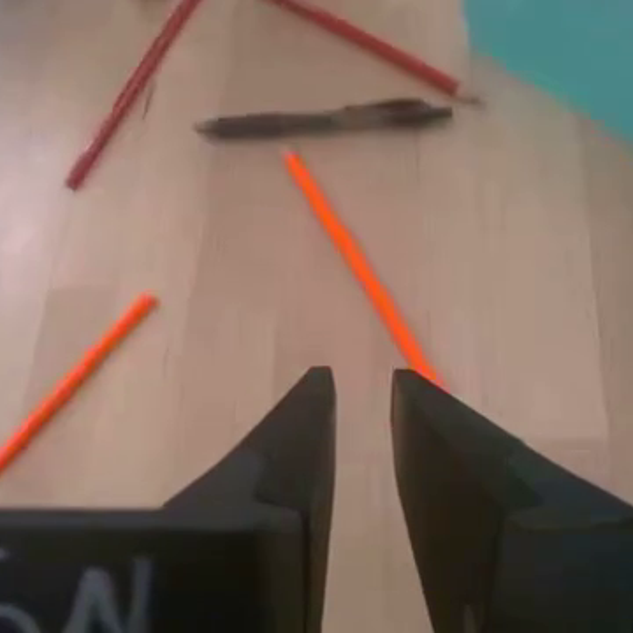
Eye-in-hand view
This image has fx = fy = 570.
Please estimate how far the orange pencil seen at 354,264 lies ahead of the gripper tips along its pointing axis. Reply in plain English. Along where the gripper points, the separation between its tips and the orange pencil seen at 354,264 is 16.7 centimeters.
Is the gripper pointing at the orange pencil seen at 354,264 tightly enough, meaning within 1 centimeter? No
